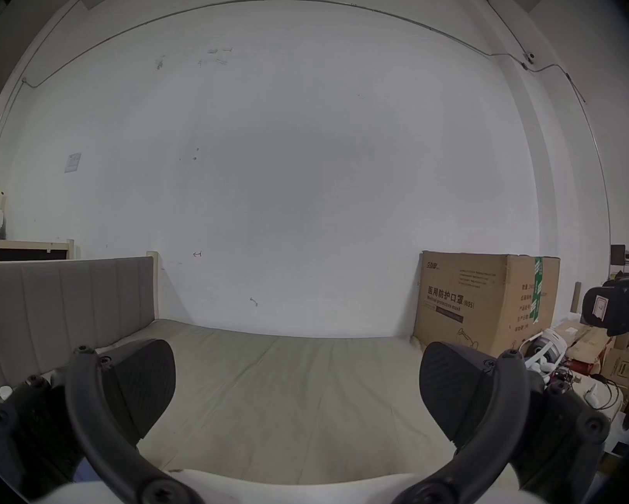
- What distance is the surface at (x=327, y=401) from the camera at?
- From the viewpoint of this photo, the surface at (x=327, y=401) is 58.7 cm away.
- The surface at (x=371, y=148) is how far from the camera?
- From where the picture was taken, the surface at (x=371, y=148) is about 115.5 cm away.
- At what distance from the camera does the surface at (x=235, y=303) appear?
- Judging by eye, the surface at (x=235, y=303) is 111.3 cm from the camera.
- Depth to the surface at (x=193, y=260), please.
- Seen from the camera, the surface at (x=193, y=260) lies at a depth of 108.6 cm.
